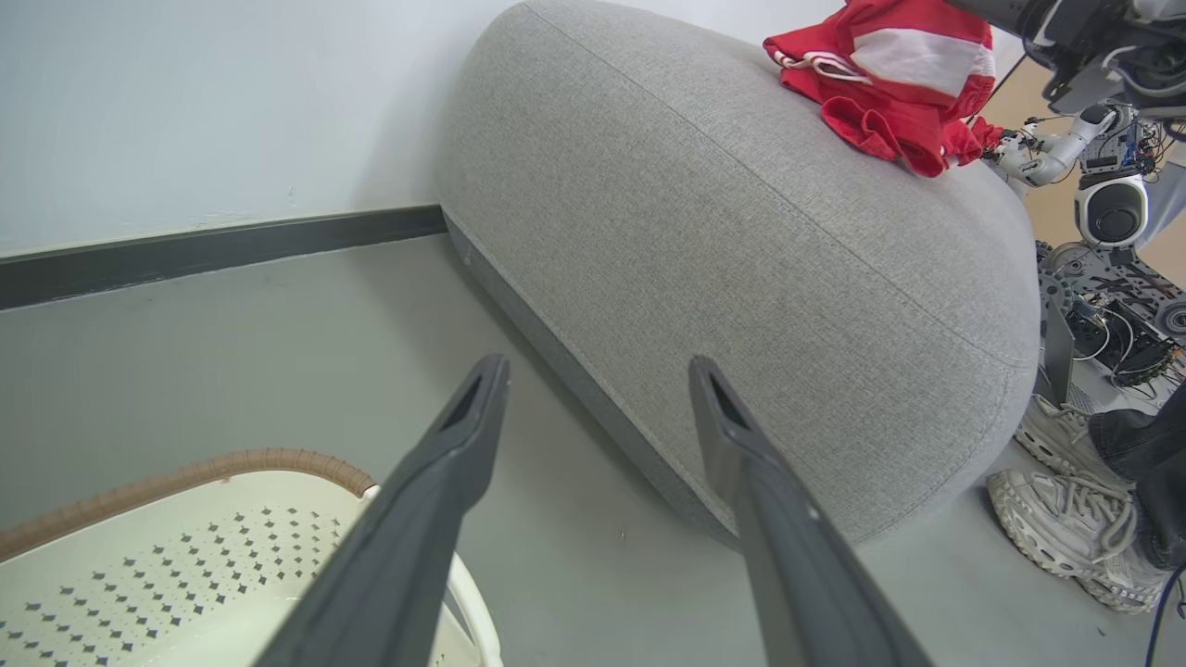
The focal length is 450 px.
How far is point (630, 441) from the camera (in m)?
0.422
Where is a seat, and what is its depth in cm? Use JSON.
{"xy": [741, 232], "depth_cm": 30.4}
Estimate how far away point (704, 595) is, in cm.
45.6
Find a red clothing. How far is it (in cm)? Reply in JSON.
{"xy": [890, 83], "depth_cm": 34.8}
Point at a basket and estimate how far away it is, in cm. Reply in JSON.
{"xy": [186, 557], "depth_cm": 24.6}
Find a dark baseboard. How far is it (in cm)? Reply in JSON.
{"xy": [231, 245], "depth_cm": 45.3}
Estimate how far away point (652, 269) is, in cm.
34.3
